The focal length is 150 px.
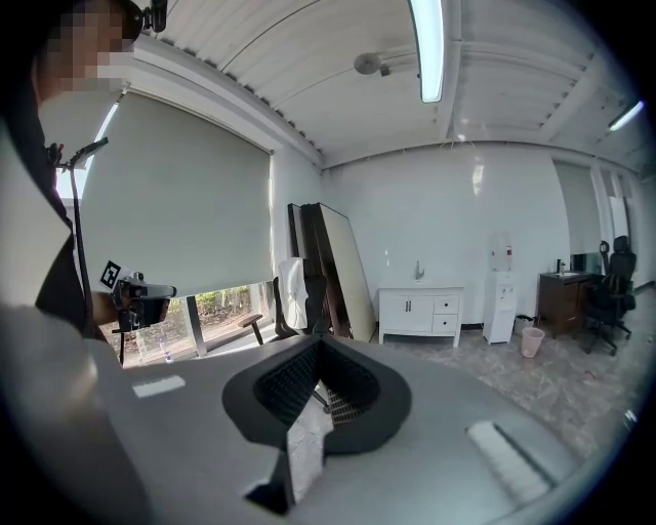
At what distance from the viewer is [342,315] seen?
1.62 m

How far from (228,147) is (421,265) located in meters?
2.84

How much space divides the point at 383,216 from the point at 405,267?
2.727 feet

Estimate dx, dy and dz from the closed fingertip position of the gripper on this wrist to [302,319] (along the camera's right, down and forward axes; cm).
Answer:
(-19.4, 49.7, 122.0)

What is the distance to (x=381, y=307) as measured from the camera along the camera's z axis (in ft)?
6.07

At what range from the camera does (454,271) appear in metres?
1.81

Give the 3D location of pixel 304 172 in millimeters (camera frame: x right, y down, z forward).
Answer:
(-315, -1319, 2208)

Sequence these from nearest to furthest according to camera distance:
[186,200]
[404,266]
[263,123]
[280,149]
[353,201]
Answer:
[186,200] → [263,123] → [280,149] → [404,266] → [353,201]

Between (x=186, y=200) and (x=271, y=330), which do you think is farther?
(x=271, y=330)

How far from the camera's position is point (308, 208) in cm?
180.4

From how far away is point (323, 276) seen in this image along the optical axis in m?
1.40

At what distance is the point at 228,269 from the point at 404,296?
6.339ft

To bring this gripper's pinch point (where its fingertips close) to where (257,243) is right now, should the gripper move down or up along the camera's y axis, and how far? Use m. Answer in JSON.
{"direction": "up", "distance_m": 0.215}

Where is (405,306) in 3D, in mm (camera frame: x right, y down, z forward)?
(971, 582, 1714)

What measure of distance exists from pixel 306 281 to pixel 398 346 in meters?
1.48

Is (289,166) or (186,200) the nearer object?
(186,200)

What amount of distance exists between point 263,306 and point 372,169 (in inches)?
104.88

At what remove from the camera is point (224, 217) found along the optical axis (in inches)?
50.76

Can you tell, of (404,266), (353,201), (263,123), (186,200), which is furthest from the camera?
(353,201)

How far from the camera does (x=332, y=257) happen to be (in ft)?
5.47

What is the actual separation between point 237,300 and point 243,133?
76.25 inches

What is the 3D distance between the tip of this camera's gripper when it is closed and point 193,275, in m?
1.38

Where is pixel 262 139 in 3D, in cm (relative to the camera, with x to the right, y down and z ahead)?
(-76.9, -145.8, 156.2)

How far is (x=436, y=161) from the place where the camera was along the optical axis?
1842 mm

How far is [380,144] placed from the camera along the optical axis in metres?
2.06

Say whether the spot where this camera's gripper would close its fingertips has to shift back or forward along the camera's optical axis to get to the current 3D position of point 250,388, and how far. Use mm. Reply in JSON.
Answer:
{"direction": "back", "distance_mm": 58}

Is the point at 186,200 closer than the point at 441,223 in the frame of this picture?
Yes
